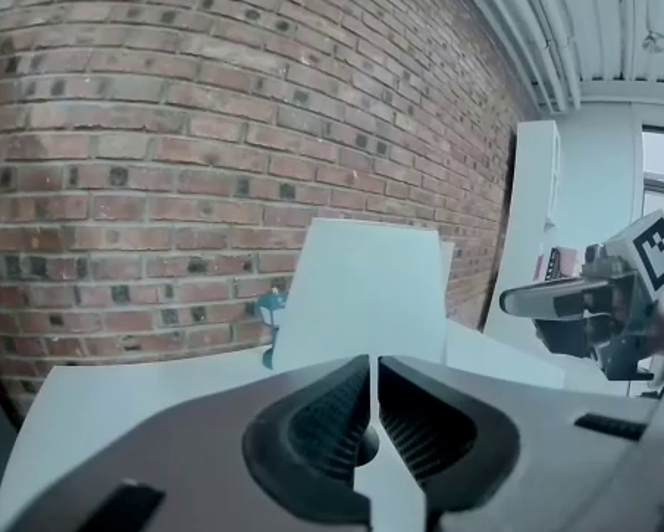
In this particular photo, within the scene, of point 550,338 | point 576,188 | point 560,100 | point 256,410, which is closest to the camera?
point 256,410

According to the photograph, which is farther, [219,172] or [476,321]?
[476,321]

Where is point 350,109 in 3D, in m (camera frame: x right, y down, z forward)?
(0.037, -0.431, 0.527)

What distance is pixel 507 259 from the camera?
1.188m

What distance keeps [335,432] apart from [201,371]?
1.705 ft

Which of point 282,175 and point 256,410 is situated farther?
point 282,175

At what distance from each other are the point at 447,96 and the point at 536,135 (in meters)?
0.857

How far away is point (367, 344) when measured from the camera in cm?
18.9

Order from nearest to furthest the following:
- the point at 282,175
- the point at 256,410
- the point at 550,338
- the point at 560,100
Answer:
the point at 256,410
the point at 550,338
the point at 282,175
the point at 560,100

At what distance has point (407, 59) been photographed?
1.815 ft

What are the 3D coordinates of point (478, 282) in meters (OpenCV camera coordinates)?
(0.924, 0.124, 1.227)

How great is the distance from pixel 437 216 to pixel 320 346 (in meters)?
0.820

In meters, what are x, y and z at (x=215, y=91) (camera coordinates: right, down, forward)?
(-0.261, -0.354, 0.373)

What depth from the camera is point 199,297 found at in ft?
1.580

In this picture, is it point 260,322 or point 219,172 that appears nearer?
point 219,172

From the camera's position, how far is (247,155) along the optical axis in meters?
0.450

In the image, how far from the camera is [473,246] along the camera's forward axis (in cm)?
107.7

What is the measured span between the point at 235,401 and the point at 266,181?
19.60 inches

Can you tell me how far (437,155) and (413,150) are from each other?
14.8 centimetres

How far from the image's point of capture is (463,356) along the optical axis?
0.558m

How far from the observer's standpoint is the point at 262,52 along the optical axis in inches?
14.96

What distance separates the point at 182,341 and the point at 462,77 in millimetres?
1420

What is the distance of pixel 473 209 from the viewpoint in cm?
98.4
